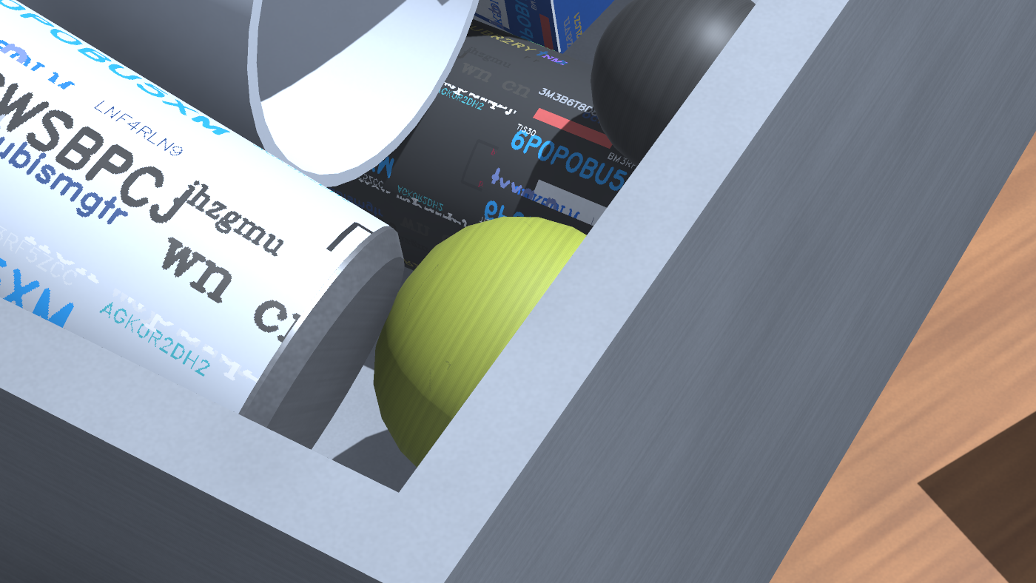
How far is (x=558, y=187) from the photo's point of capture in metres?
0.464

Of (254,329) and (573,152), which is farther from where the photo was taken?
(573,152)

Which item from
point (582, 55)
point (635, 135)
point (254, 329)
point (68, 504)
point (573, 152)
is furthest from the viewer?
point (582, 55)

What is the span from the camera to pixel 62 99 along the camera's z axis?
0.390 meters

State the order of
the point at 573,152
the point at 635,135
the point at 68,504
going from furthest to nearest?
the point at 573,152, the point at 635,135, the point at 68,504

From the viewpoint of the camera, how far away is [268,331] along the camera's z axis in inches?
14.78

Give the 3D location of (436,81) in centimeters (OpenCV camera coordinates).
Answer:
(-1.9, -4.8, 47.6)

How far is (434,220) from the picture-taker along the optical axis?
1.571 ft

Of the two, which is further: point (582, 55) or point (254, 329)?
point (582, 55)

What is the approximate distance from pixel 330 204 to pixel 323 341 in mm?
30

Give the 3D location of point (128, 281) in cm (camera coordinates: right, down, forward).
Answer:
(-7.1, -0.2, 37.7)

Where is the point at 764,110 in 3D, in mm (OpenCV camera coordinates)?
(39, -28, 326)

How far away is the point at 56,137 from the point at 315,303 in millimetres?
58

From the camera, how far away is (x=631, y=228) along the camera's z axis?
312 millimetres

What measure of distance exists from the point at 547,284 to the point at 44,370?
13.9 centimetres

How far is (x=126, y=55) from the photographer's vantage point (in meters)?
0.433

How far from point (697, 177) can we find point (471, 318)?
10.7cm

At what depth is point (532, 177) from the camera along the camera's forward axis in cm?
46.6

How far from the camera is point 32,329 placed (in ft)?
1.003

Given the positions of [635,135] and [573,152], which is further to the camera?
[573,152]

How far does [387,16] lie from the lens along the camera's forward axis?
48.2cm

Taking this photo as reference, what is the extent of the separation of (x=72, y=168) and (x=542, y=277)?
9.6 cm

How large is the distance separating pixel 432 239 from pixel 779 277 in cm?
13.1
